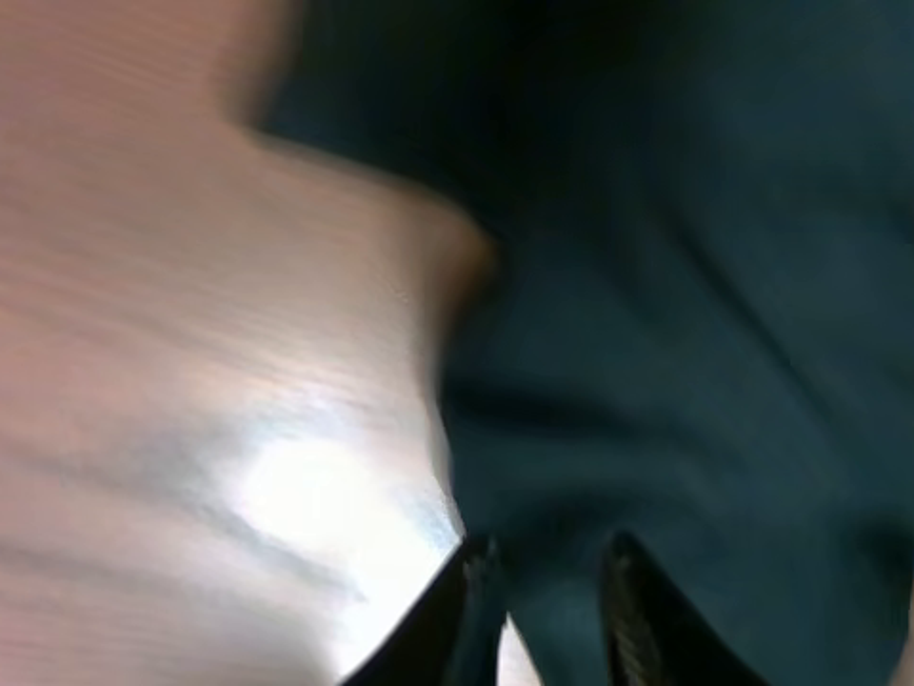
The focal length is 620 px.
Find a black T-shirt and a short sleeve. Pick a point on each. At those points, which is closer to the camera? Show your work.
Black T-shirt: at (802, 363), depth ≈ 24.0 cm
Short sleeve: at (387, 86), depth ≈ 19.4 cm
Comparison: 19.4 < 24.0
Closer: short sleeve
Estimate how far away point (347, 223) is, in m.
0.199
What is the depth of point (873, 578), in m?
0.265
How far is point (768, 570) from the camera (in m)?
0.254
